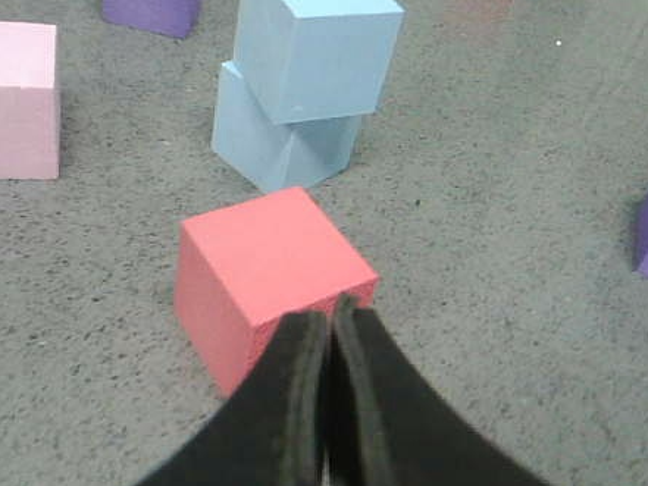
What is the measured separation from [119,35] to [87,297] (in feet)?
0.776

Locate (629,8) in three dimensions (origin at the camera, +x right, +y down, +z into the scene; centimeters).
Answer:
(30.8, -23.7, 71.4)

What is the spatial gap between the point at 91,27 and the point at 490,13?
34.9 cm

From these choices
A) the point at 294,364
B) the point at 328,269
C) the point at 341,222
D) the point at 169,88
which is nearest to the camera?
the point at 294,364

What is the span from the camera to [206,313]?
0.986 feet

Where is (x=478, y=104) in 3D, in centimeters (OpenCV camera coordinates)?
(11.4, -10.2, 52.6)

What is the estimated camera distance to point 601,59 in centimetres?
61.9

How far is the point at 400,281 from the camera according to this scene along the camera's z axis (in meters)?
0.382

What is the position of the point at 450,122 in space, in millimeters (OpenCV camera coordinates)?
(89, -85, 501)

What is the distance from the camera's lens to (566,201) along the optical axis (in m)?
0.461

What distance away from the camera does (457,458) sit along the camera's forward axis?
2.98 inches

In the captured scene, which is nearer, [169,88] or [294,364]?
[294,364]

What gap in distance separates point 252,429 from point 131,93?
1.330ft

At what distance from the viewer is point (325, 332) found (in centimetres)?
11.5

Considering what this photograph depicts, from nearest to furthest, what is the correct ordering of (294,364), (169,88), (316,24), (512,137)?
(294,364)
(316,24)
(169,88)
(512,137)

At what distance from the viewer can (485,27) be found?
620 millimetres

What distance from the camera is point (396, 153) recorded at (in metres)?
0.463

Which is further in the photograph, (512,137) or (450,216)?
(512,137)

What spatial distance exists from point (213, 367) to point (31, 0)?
340 millimetres

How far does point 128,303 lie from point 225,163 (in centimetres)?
11.7

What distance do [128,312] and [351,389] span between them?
257 mm

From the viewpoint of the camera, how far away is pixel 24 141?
36.3 centimetres

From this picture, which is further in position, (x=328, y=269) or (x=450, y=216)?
(x=450, y=216)
